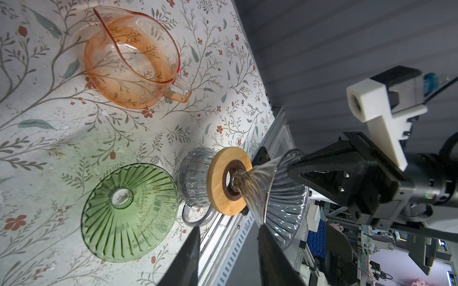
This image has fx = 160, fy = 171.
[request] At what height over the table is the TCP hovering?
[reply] 0.208 m
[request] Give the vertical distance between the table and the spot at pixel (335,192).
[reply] 0.232 m
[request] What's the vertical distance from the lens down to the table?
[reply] 0.275 m
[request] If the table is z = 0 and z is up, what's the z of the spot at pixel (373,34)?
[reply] 0.277 m
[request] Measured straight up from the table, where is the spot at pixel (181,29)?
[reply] 0.000 m
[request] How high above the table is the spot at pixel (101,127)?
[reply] 0.000 m
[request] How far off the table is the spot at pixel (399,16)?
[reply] 0.322 m
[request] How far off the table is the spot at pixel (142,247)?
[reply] 0.073 m
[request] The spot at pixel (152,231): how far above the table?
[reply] 0.064 m
